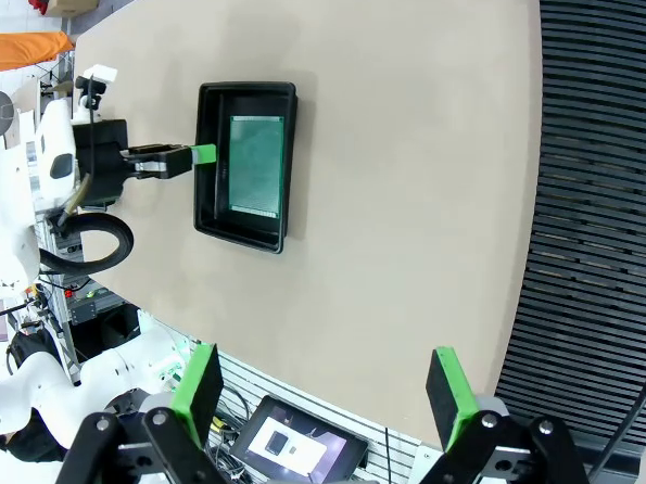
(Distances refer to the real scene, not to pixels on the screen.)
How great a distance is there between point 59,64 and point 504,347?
12.094 ft

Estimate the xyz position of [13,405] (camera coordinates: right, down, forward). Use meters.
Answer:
(-0.645, 0.338, 0.571)

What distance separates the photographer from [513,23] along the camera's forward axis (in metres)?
0.268

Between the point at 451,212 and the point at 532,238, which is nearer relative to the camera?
the point at 532,238

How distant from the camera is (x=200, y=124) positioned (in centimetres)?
45.2

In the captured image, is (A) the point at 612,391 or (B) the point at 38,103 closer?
(A) the point at 612,391

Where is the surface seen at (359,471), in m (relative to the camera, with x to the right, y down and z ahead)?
(0.074, 0.450, 0.669)

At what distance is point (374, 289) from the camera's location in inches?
16.00

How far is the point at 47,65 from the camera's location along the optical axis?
246.4cm

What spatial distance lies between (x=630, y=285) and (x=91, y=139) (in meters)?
0.502

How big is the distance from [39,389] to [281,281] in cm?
65.2

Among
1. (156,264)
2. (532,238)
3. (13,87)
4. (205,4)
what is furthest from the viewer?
(13,87)

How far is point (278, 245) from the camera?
44.3cm

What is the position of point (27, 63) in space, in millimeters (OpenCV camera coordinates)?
(-1882, -1156, 1774)

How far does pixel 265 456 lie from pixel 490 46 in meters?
0.735

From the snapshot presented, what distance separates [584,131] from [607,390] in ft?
0.733

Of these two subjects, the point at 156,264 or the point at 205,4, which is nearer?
the point at 205,4

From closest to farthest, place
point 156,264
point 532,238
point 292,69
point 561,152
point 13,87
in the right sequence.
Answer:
point 561,152
point 532,238
point 292,69
point 156,264
point 13,87

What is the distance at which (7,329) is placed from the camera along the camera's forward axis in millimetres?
2165

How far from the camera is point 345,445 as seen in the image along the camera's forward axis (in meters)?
0.642

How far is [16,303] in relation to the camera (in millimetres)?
1972

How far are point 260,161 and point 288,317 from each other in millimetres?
198

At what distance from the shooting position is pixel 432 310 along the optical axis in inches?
14.70
